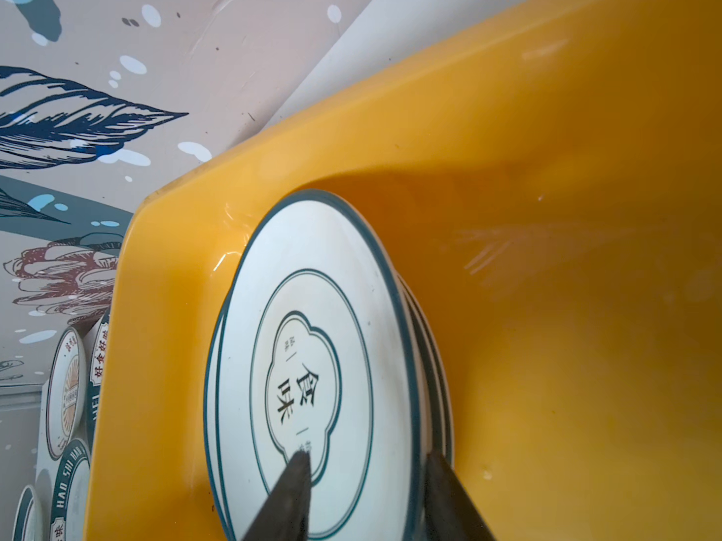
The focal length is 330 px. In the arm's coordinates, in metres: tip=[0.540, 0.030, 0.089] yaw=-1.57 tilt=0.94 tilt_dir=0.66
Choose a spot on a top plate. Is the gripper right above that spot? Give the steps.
Top plate: pixel (314, 345)
Where the gripper would land: (394, 454)
Gap right in the picture ~ -0.048 m
Gap up in the picture ~ 0.034 m
Picture right, in the arm's axes = (cos(yaw), sin(yaw)) = (cos(-1.57), sin(-1.57)) = (0.001, -1.000)
Picture up, in the arm's axes = (-sin(yaw), cos(yaw)) = (1.000, 0.001)
Move = gap right * picture right + gap up * picture up = -0.048 * (0.001, -1.000) + 0.034 * (1.000, 0.001) = (0.034, 0.048) m
New position = tip + move = (0.540, 0.030) + (0.034, 0.048) = (0.574, 0.078) m
Distance to move = sqrt(0.034**2 + 0.048**2) = 0.059 m
Lined up (within 0.02 m)? 0.059 >= 0.02, so no
